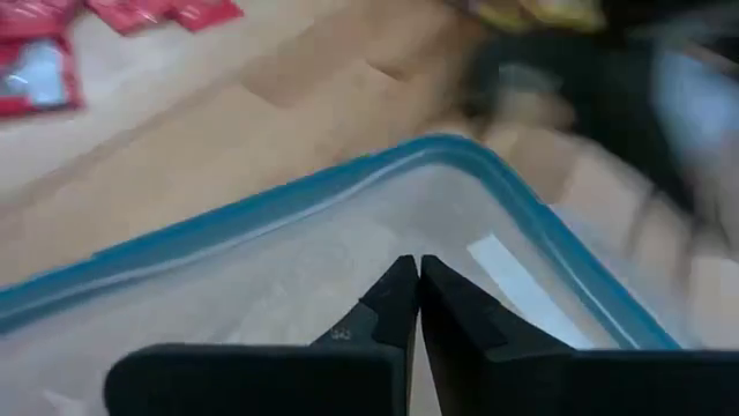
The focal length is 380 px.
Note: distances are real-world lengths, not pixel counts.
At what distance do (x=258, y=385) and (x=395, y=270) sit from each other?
5.9cm

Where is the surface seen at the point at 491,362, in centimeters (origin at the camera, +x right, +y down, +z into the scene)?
(1.6, 2.1, 5.1)

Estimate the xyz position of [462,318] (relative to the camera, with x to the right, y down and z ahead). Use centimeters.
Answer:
(1.6, 1.9, 6.8)

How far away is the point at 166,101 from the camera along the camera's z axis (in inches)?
6.89

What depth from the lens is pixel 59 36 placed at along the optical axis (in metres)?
0.179

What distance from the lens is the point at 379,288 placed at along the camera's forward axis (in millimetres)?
82

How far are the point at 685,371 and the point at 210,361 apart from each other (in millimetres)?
45

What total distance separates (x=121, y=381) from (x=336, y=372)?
2.2 cm

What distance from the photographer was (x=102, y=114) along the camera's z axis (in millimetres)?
167

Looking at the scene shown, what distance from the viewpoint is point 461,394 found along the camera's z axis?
63mm

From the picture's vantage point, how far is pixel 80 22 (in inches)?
7.29

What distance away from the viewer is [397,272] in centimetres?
9.2

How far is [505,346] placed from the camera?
58mm

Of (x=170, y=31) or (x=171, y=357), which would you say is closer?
(x=171, y=357)

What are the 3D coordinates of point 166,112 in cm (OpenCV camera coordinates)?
(-9.6, -4.6, 17.3)

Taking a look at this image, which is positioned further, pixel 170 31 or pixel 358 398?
pixel 170 31

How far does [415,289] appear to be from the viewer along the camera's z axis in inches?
3.41

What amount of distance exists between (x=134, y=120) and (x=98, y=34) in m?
0.055

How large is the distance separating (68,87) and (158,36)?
4.8cm
